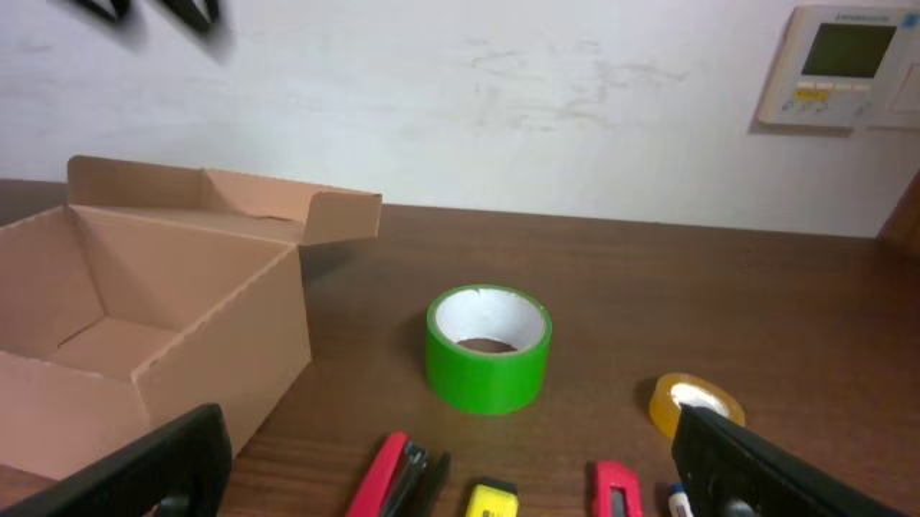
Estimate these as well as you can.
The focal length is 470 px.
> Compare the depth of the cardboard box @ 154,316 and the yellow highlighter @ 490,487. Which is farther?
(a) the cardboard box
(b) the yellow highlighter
a
